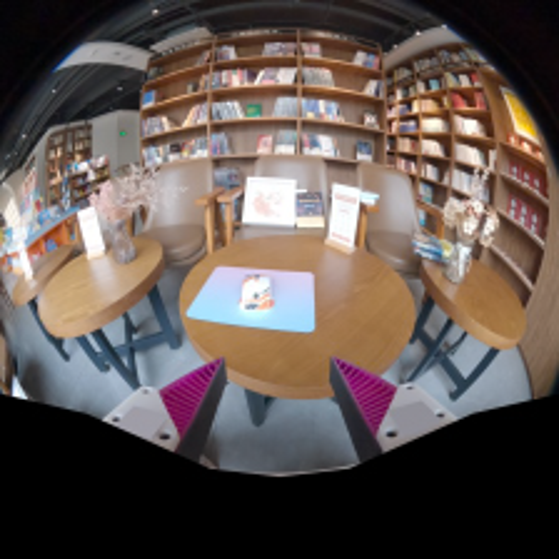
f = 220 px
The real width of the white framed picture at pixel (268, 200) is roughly 26.5 centimeters.
